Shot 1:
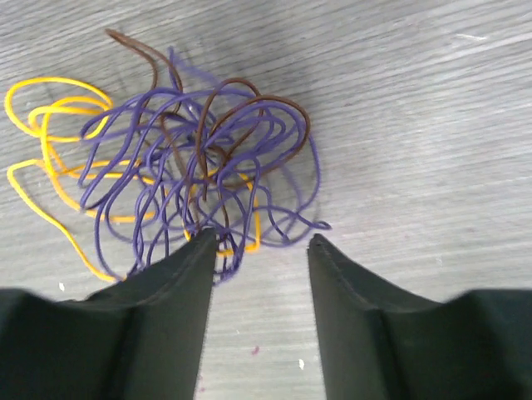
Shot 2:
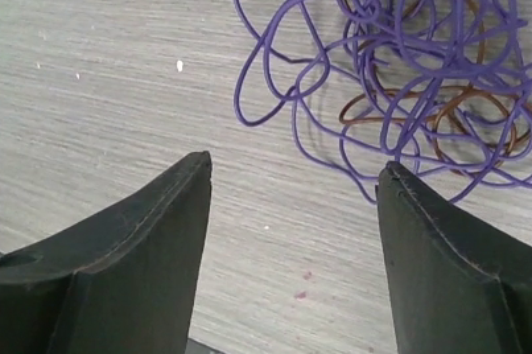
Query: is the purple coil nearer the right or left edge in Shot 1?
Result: Left.
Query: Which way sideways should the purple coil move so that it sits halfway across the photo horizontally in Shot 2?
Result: Left.
